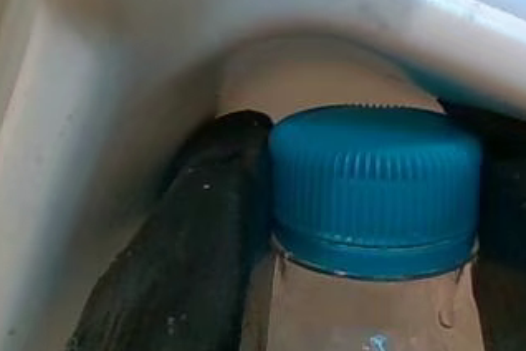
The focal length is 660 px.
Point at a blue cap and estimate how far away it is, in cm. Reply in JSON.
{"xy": [374, 187], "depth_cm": 7.8}
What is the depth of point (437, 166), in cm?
7.8
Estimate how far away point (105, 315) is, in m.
0.062
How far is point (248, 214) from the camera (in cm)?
7.2
